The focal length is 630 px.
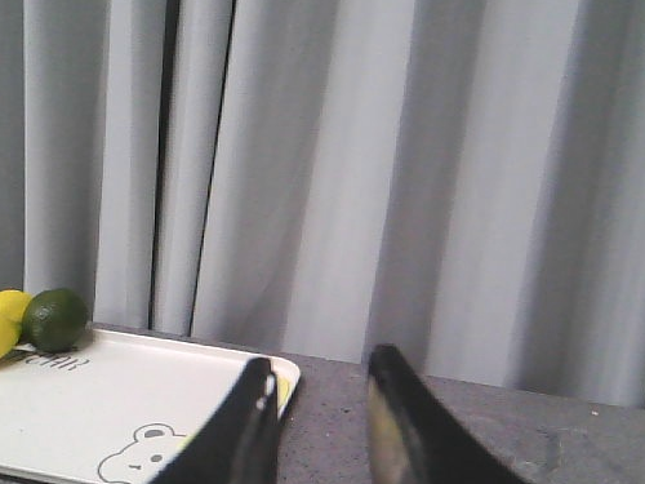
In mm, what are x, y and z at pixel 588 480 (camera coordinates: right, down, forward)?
(237, 212, 579)

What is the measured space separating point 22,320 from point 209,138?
0.286 metres

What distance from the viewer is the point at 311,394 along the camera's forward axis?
0.684m

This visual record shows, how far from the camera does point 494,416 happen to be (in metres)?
0.678

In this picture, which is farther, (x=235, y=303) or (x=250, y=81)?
(x=235, y=303)

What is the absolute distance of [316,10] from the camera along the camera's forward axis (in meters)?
0.720

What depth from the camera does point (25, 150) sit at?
30.81 inches

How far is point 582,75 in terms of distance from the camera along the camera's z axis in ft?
2.206

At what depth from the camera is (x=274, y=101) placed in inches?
29.11

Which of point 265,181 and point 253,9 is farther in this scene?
point 265,181

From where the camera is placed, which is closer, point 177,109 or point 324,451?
point 324,451

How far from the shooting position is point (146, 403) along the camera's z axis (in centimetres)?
62.6

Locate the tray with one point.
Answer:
(61, 413)

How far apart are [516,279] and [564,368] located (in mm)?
133

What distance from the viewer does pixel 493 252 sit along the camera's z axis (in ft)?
2.420

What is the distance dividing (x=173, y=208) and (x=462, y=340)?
0.384 m

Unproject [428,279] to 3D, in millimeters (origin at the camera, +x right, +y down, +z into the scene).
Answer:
(130, 45, 777)

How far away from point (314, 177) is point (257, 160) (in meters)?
0.074
